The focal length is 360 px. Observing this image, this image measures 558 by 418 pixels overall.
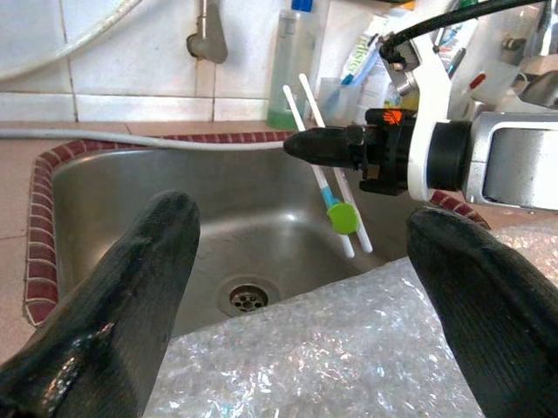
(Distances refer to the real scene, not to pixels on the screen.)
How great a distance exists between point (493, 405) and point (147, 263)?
0.074 meters

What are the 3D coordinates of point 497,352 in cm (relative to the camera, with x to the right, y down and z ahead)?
(4.2, 2.8, 6.8)

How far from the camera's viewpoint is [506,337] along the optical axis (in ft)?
0.214

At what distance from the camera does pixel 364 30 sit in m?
0.637

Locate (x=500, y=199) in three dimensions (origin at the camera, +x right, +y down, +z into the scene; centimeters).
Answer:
(13.0, -0.5, 20.6)

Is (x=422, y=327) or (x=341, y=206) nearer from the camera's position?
(x=422, y=327)

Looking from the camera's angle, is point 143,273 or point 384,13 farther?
point 384,13

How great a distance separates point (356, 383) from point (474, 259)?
0.090 metres

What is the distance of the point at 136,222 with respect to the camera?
0.267ft

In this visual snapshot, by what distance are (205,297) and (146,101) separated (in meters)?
0.287

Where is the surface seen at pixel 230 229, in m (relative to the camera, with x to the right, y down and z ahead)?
(-0.078, 0.034, 0.549)

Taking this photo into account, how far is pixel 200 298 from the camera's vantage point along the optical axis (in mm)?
442

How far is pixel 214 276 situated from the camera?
478mm

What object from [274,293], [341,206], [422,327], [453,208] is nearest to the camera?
[422,327]

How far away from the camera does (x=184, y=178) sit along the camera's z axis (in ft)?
1.572

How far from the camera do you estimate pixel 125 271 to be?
2.56 inches

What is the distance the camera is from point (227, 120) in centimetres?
57.7

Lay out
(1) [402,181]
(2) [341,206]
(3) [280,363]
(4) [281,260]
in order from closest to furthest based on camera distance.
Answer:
1. (3) [280,363]
2. (1) [402,181]
3. (2) [341,206]
4. (4) [281,260]

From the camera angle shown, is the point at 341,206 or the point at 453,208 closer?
the point at 341,206

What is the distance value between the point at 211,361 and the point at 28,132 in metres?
0.386

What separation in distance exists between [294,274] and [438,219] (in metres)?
0.442

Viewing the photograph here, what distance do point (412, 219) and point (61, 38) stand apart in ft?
1.577

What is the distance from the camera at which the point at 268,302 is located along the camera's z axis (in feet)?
1.524
